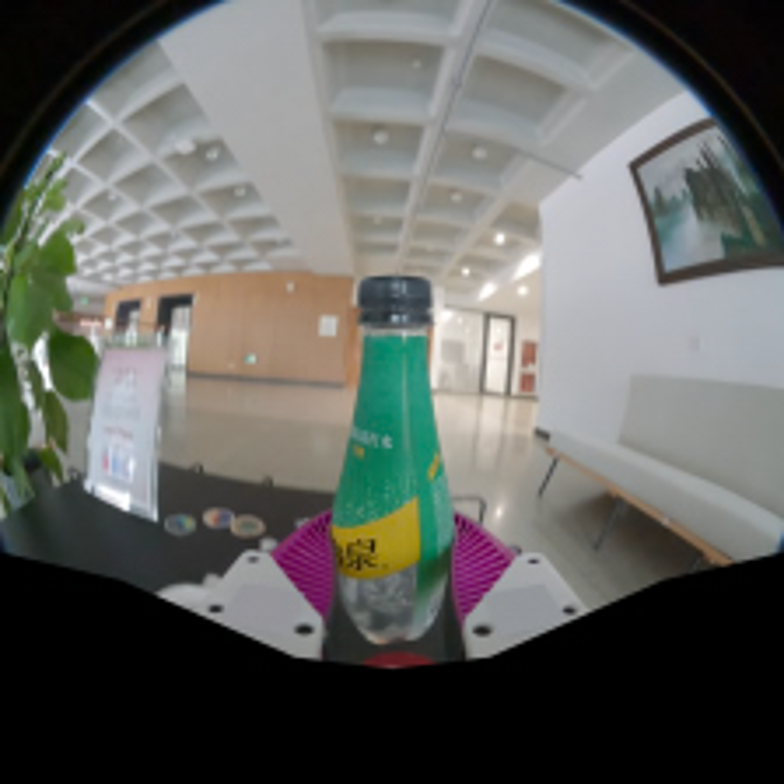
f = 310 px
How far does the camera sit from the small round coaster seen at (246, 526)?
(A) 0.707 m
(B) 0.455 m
(B) 0.455 m

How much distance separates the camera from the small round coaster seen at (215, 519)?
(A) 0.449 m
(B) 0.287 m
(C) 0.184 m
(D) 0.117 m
(A) 0.449 m

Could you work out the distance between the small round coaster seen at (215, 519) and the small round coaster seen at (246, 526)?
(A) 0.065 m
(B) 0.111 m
(A) 0.065 m

